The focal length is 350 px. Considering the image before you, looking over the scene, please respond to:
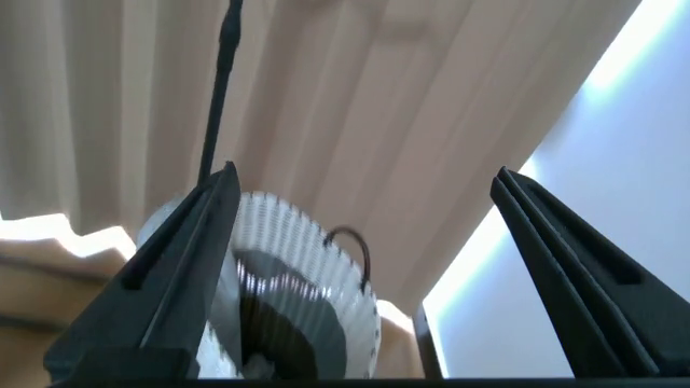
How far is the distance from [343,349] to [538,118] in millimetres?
730

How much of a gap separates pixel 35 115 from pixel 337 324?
34.29 inches

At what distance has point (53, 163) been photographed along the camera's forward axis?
92.0 centimetres

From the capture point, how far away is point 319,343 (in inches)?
29.87

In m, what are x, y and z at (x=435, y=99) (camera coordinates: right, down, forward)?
(0.239, -0.243, 0.899)

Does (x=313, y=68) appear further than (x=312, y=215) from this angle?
No

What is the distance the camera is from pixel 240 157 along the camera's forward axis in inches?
37.50

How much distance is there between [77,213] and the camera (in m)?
1.012

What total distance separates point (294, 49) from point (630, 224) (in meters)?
0.782

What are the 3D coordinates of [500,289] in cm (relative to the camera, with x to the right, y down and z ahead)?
(42.3, 25.3, 92.8)

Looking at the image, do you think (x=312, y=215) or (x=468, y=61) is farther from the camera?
(x=312, y=215)

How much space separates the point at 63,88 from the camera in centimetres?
81.6

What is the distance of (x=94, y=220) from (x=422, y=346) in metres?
1.089

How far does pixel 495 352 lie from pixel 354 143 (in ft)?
2.139

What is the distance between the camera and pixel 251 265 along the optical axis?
0.855m

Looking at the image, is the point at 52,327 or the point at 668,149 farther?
the point at 52,327

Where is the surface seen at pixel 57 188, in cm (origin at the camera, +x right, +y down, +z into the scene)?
(-78.9, -1.8, 96.5)

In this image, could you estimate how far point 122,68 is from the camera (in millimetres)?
785

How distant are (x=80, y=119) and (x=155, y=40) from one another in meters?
0.293

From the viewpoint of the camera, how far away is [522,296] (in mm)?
853

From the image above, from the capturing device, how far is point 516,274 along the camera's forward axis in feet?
2.926
